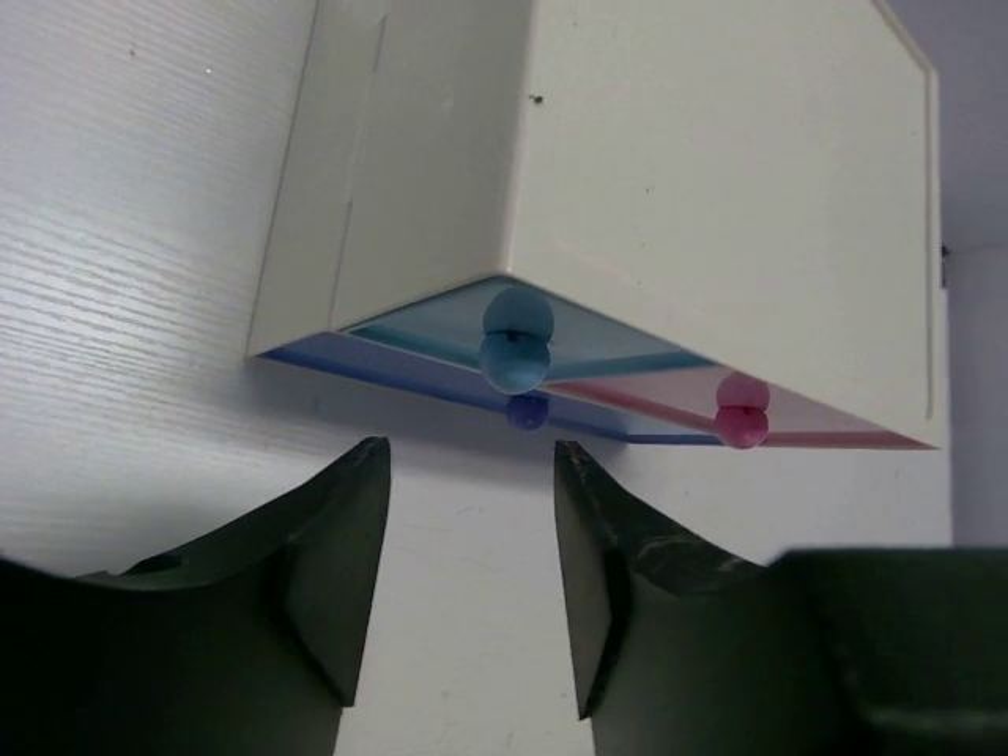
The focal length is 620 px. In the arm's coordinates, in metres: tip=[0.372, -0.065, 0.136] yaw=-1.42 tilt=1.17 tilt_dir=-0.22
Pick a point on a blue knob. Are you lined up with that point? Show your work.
Blue knob: at (526, 410)
Going straight down, the gripper lands at: (279, 462)
Error right in the image ~ 0.092 m
Error up in the image ~ 0.024 m
Image right, in the arm's axes = (cos(yaw), sin(yaw)) = (cos(-1.42), sin(-1.42)) = (0.150, -0.989)
Image up, in the arm's axes = (-sin(yaw), cos(yaw)) = (0.989, 0.150)
Move = error right * image right + error up * image up = 0.092 * (0.150, -0.989) + 0.024 * (0.989, 0.150) = (0.038, -0.087) m
Goal = tip + move = (0.372, -0.065) + (0.038, -0.087) = (0.410, -0.152) m
Distance to move = sqrt(0.038**2 + (-0.087)**2) = 0.095 m
Lined up (within 0.02 m)? 0.095 >= 0.02, so no
